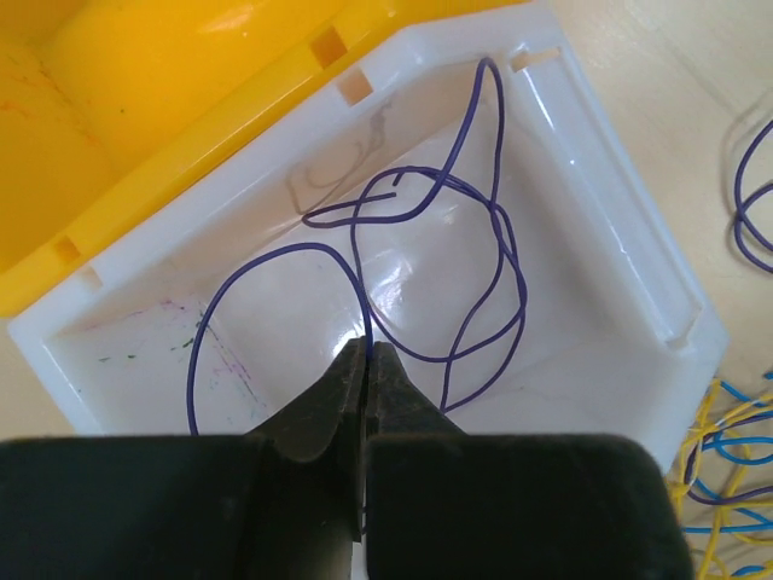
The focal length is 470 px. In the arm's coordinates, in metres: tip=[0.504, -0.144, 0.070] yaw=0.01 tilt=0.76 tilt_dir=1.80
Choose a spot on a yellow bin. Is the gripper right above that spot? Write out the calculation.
Yellow bin: at (129, 97)
Spot straight below the gripper: (399, 319)
Gap right in the image ≈ -0.113 m
Gap up in the image ≈ 0.092 m
Image right, in the arm's axes = (cos(yaw), sin(yaw)) = (cos(0.01), sin(0.01)) = (1.000, 0.010)
Image up, in the arm's axes = (-sin(yaw), cos(yaw)) = (-0.010, 1.000)
Move = gap right × image right + gap up × image up = -0.113 × (1.000, 0.010) + 0.092 × (-0.010, 1.000) = (-0.114, 0.091) m
Target = tip + move = (0.504, -0.144) + (-0.114, 0.091) = (0.390, -0.053) m
Length of the move = √((-0.114)² + 0.091²) = 0.146 m
Lined up (within 0.02 m)? 0.146 ≥ 0.02, so no
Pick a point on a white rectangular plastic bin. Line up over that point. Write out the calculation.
White rectangular plastic bin: at (623, 343)
Spot straight below the gripper: (399, 319)
Gap right in the image ≈ 0.080 m
Gap up in the image ≈ -0.001 m
Image right, in the arm's axes = (cos(yaw), sin(yaw)) = (cos(0.01), sin(0.01)) = (1.000, 0.010)
Image up, in the arm's axes = (-sin(yaw), cos(yaw)) = (-0.010, 1.000)
Move = gap right × image right + gap up × image up = 0.080 × (1.000, 0.010) + (-0.001) × (-0.010, 1.000) = (0.080, 0.000) m
Target = tip + move = (0.504, -0.144) + (0.080, 0.000) = (0.584, -0.144) m
Length of the move = √(0.080² + 0.000²) = 0.080 m
Already lined up (within 0.02 m)? 0.080 ≥ 0.02, so no
